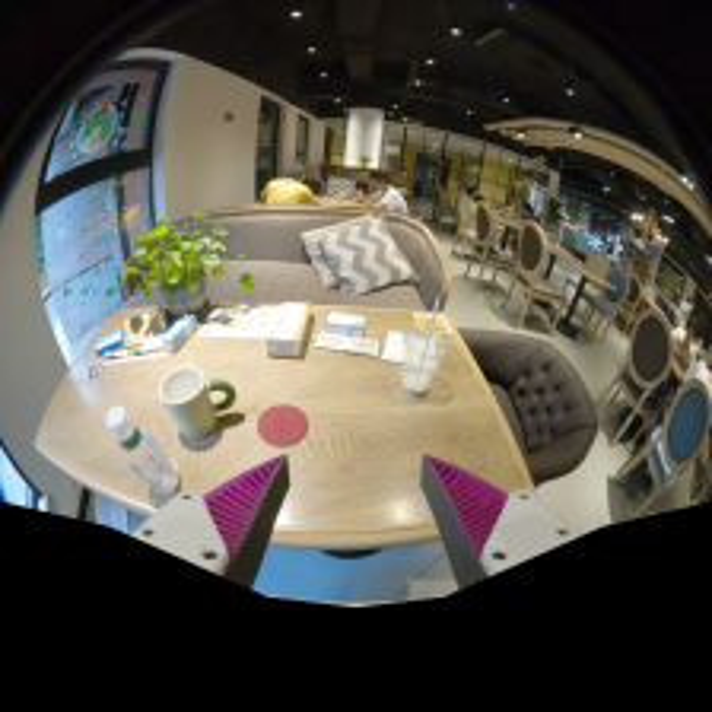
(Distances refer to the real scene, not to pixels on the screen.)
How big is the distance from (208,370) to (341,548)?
1.450ft

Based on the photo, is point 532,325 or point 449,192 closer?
point 532,325

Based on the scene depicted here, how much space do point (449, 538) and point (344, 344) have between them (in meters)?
0.567

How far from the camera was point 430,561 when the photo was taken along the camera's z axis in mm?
828

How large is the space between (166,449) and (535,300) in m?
3.502

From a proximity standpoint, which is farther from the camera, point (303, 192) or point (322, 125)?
point (322, 125)

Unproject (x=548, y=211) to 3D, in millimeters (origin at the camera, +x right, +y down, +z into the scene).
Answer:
(4171, -3125, 4296)

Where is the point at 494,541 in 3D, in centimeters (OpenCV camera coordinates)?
(4.6, 6.3, 6.8)

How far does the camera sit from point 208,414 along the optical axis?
40.5cm

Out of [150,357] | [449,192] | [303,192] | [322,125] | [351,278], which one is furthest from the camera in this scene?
[449,192]

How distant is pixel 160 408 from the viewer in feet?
1.447

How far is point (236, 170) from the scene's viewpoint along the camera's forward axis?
235.4 cm

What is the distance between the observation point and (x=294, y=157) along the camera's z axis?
384.5cm

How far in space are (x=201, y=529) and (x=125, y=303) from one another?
1.588 meters

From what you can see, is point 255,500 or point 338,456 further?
point 338,456

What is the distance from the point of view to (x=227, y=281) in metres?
1.306

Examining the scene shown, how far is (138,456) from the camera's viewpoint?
0.258m

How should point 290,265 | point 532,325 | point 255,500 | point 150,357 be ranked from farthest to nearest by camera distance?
point 532,325
point 290,265
point 150,357
point 255,500

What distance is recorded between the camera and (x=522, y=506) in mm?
84

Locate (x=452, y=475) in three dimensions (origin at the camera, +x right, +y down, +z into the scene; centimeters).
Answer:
(4.8, 6.0, 12.4)

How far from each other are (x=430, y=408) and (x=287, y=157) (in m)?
4.897

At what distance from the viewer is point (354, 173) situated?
3.836m

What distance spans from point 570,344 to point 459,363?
2453 mm
